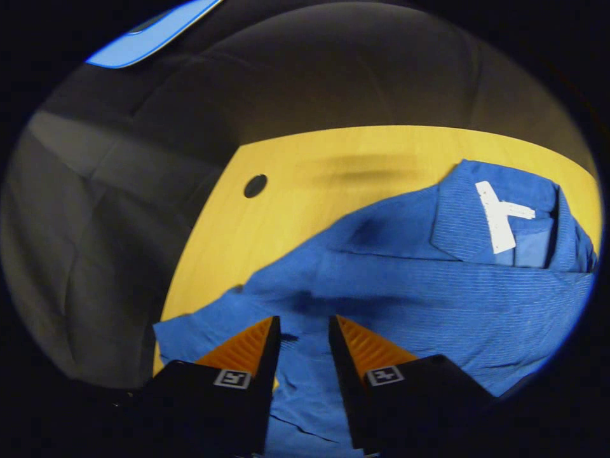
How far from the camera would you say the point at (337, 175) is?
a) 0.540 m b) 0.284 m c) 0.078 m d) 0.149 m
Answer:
b
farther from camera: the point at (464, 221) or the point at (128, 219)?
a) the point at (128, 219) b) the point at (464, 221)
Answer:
a
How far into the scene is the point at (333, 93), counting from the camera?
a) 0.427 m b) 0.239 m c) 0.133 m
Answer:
b
